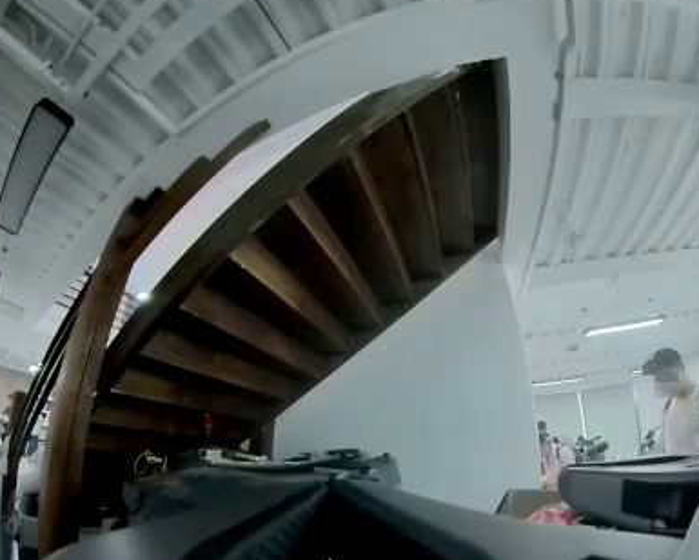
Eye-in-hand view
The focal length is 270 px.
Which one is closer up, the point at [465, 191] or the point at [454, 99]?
the point at [454, 99]
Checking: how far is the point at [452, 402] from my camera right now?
160 centimetres
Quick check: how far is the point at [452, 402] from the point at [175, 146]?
214 centimetres
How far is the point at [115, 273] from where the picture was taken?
116 centimetres
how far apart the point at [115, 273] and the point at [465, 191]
194 centimetres
